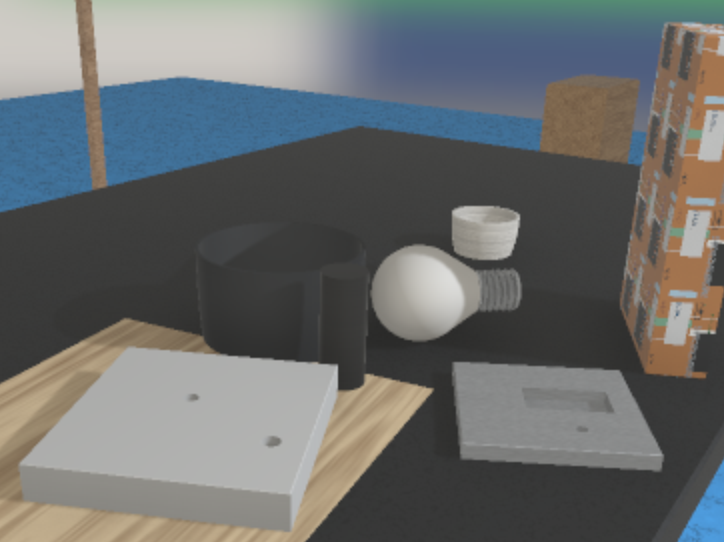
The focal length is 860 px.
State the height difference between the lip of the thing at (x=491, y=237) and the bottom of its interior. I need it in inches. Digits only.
0.9
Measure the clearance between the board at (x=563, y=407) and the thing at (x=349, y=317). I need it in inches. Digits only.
1.9
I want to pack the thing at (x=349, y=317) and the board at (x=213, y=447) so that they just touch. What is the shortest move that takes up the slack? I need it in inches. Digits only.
0.2
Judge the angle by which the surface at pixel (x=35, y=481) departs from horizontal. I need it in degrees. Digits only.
90
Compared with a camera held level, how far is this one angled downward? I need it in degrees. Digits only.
19
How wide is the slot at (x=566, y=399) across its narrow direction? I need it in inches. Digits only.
0.9
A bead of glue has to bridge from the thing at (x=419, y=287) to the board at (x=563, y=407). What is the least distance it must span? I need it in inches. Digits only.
1.1
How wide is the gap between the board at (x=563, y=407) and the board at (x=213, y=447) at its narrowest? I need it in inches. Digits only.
2.4
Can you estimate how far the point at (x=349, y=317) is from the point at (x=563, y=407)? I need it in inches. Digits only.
4.7
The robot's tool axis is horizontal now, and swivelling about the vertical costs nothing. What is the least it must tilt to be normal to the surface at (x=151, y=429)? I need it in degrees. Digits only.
90
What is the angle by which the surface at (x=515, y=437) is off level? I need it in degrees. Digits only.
2
